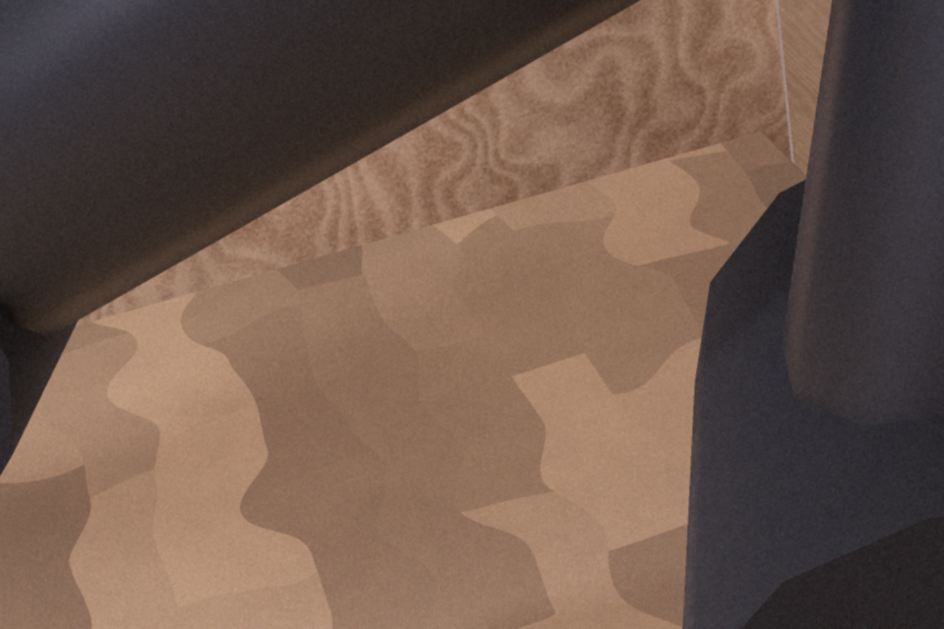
From the lens, point x=295, y=115 is about 0.36 m away.
Of point x=794, y=93 and point x=363, y=370, the one farther from the camera is point x=794, y=93.
From the viewpoint, point x=565, y=411 is farther than point x=336, y=90 by approximately 0.41 m.
The vector from point x=295, y=115 to point x=336, y=90 has a length of 0.01 m.
Out of point x=82, y=22 and point x=762, y=585, closest to the camera is point x=762, y=585.
The segment joining point x=82, y=22 and point x=565, y=411 has a length of 0.42 m.
A straight line from point x=363, y=370 to point x=762, y=585 would be 0.51 m long.
